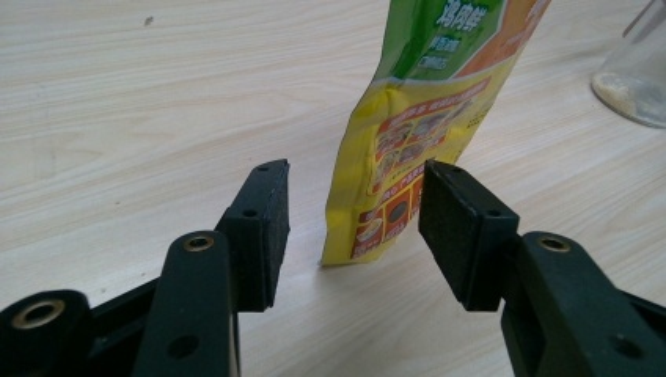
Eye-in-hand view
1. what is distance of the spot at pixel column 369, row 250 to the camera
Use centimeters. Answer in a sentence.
I'd say 16.2 centimetres.
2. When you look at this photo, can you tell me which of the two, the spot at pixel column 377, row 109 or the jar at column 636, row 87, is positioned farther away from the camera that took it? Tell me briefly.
Looks like the jar at column 636, row 87.
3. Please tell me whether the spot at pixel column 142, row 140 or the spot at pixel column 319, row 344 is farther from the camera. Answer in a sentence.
It would be the spot at pixel column 142, row 140.
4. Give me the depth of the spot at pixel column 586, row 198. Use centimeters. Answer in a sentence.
It's about 22.1 centimetres away.
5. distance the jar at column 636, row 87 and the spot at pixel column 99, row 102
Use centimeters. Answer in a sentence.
I get 39.7 centimetres.
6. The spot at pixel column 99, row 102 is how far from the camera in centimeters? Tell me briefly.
Depth: 22.4 centimetres.
